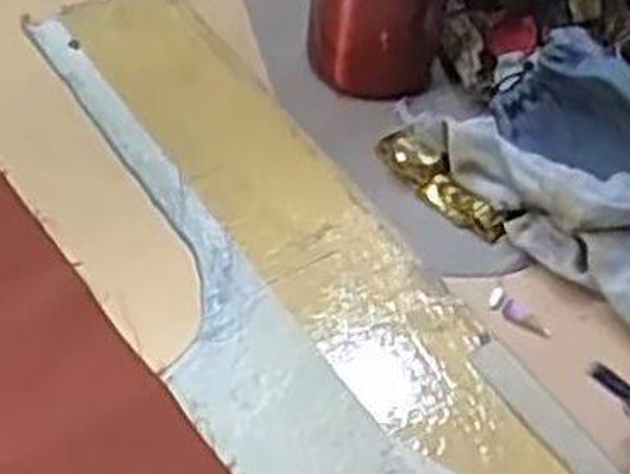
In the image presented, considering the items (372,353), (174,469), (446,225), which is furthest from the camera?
(446,225)

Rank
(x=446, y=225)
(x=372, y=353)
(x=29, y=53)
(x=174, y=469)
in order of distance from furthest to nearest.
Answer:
(x=29, y=53)
(x=446, y=225)
(x=372, y=353)
(x=174, y=469)

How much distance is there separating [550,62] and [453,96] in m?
0.094

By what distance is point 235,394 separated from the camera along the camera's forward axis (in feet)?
1.500

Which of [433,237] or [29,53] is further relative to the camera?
[29,53]

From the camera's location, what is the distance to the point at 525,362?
0.483 metres

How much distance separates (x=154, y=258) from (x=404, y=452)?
150 mm

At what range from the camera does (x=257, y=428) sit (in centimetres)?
44.7

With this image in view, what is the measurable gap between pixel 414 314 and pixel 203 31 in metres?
0.223

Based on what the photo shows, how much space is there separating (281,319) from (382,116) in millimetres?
148

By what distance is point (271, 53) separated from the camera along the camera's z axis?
605 mm

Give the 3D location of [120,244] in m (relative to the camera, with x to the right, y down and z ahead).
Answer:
(-0.094, 0.004, 0.504)

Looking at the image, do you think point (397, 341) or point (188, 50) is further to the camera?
point (188, 50)

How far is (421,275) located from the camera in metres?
0.507

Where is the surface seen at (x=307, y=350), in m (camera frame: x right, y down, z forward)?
(-0.004, 0.051, 0.476)

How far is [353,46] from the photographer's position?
1.892 feet

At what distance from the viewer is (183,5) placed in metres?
0.621

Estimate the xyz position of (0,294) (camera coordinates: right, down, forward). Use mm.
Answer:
(-145, 26, 481)

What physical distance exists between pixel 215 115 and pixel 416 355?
0.177 metres

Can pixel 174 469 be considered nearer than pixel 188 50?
Yes

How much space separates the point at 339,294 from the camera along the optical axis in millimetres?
498

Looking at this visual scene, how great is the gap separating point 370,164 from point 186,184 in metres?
0.096

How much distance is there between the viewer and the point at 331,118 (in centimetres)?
57.4
